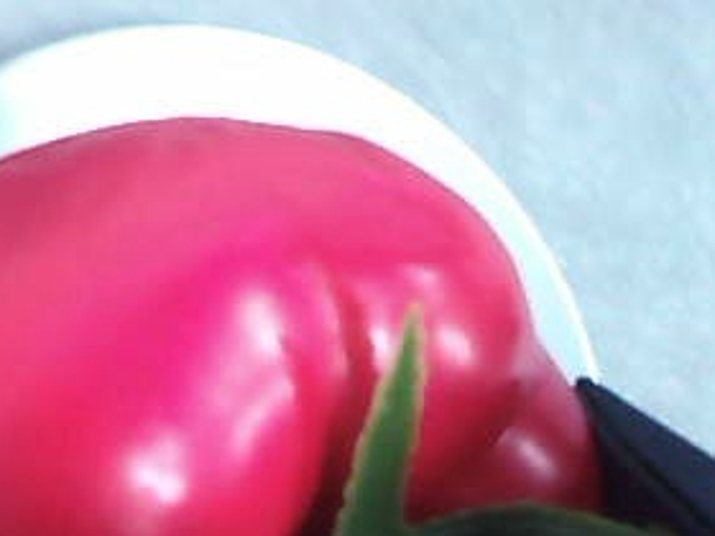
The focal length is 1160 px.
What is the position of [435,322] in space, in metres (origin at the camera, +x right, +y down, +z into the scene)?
(0.007, 0.005, 0.105)

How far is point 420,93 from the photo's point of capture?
1.033 ft

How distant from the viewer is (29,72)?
0.261 meters

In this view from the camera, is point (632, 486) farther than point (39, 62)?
No

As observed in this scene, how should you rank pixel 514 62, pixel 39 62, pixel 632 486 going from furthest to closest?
1. pixel 514 62
2. pixel 39 62
3. pixel 632 486

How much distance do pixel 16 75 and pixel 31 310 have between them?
18.3cm

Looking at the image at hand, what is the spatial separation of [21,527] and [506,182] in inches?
9.57

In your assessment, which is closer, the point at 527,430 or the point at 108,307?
the point at 108,307

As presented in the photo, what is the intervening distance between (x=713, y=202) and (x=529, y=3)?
0.075m

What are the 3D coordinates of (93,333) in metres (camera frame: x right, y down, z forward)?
(-0.021, 0.005, 0.090)

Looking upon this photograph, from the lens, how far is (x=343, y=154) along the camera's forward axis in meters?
0.115

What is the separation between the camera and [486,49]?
0.326m

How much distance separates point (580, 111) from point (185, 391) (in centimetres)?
26.0

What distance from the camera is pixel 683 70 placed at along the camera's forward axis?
349 millimetres

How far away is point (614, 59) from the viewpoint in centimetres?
34.1

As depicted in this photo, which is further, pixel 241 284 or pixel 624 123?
pixel 624 123

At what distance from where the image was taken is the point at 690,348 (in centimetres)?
32.5

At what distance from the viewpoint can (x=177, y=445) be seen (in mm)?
89

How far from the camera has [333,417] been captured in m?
0.099

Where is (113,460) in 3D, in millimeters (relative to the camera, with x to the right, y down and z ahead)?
(-18, 14, 87)

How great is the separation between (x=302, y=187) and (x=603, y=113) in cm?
24.4

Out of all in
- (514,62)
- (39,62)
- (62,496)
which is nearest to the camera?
(62,496)

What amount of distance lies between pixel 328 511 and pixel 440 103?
0.738ft
